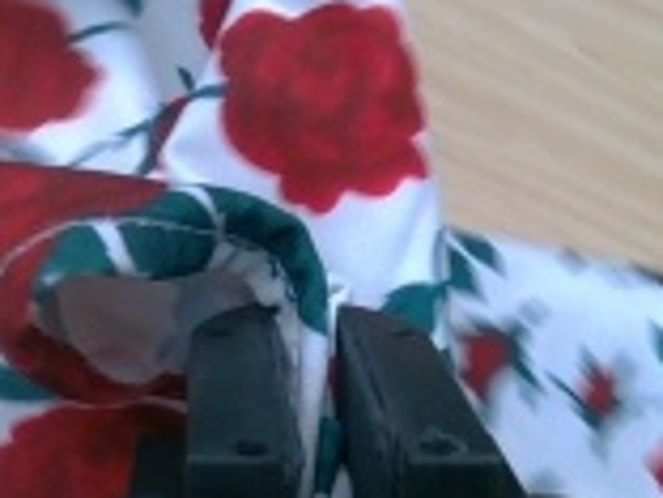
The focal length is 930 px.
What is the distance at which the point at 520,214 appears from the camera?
28.0 centimetres

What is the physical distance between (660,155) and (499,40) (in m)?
0.071

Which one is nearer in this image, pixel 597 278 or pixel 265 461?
pixel 265 461

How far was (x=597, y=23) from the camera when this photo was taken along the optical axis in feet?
1.165

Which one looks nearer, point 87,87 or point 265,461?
point 265,461

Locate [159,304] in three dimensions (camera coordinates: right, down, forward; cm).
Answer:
(-2.0, 0.6, 10.5)

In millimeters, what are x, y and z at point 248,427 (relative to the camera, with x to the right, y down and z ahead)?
(-7, 15, 78)

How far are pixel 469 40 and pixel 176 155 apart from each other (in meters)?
0.236

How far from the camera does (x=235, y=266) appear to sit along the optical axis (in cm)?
10.6

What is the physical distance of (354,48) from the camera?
0.123 meters

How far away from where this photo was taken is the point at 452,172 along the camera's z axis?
0.950 feet

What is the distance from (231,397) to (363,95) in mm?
51

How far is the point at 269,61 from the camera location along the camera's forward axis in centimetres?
12.6

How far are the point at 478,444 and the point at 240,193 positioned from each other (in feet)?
0.141

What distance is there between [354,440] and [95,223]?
38 millimetres

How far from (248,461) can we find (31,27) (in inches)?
4.18

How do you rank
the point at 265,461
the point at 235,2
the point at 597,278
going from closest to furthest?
the point at 265,461, the point at 235,2, the point at 597,278

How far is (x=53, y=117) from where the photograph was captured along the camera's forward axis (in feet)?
0.456

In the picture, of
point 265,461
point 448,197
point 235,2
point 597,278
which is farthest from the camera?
point 448,197

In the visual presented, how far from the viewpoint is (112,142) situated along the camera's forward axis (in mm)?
134

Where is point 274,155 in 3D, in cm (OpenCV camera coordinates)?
(-0.8, -1.2, 11.7)

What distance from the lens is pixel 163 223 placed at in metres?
0.102
